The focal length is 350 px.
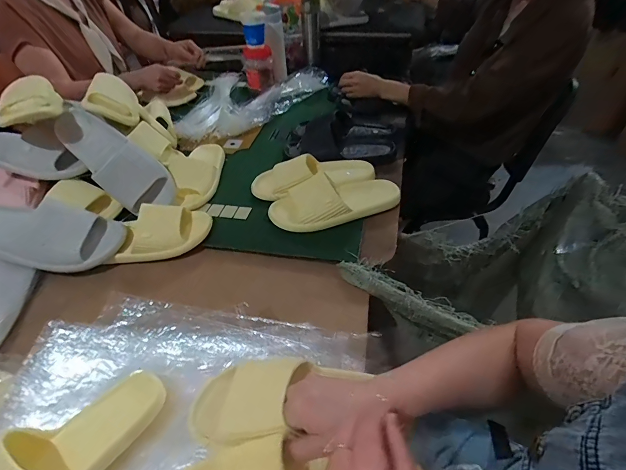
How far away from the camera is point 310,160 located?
773mm

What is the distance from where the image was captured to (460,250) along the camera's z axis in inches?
30.49

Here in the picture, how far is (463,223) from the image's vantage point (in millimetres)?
1055

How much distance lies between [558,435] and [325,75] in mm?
1148

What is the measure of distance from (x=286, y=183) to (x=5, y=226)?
1.637ft

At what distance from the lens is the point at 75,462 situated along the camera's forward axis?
0.387 metres

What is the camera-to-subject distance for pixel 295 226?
680 mm

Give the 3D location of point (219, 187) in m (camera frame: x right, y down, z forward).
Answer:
(-0.213, -0.107, 0.802)

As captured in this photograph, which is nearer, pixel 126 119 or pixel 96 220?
pixel 96 220

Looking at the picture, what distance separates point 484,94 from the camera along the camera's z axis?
872 millimetres

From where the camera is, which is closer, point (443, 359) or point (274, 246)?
point (443, 359)

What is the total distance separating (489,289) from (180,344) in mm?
779

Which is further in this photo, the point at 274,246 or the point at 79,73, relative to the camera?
the point at 79,73

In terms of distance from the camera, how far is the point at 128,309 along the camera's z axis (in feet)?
1.821

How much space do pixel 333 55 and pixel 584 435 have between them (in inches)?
56.57

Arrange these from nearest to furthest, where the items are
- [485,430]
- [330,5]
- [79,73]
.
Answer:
[485,430]
[79,73]
[330,5]

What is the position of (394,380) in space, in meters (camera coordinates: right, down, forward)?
(0.089, 0.160, 0.387)

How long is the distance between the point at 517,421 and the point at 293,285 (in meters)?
0.470

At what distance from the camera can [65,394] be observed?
1.525 ft

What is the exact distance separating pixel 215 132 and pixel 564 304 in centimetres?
94.7

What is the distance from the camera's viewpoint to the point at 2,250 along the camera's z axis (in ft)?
1.977

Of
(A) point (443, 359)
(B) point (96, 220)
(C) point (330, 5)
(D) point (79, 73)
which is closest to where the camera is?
(A) point (443, 359)

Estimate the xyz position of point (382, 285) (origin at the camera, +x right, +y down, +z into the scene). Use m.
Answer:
(0.115, 0.083, 0.586)
